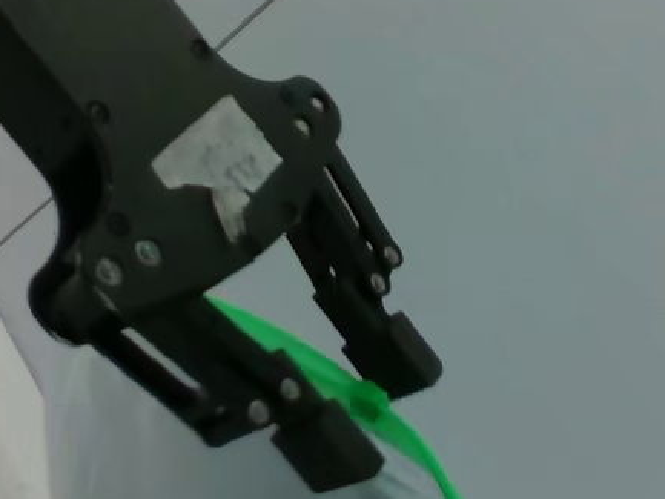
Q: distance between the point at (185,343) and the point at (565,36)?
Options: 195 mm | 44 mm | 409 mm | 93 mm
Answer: 409 mm
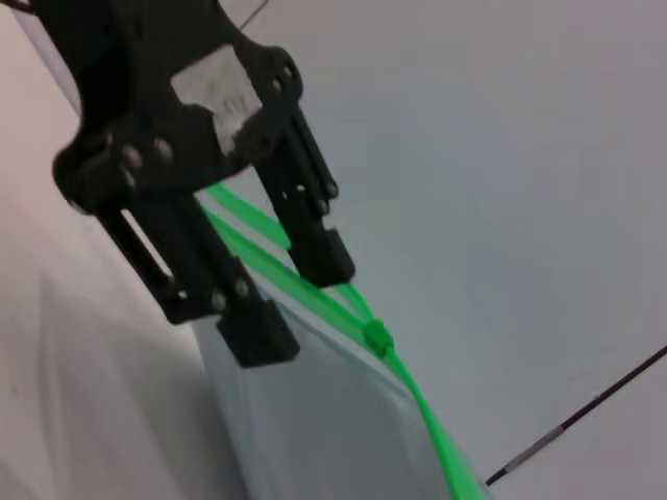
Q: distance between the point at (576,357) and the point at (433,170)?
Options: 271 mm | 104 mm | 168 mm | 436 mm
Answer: 168 mm
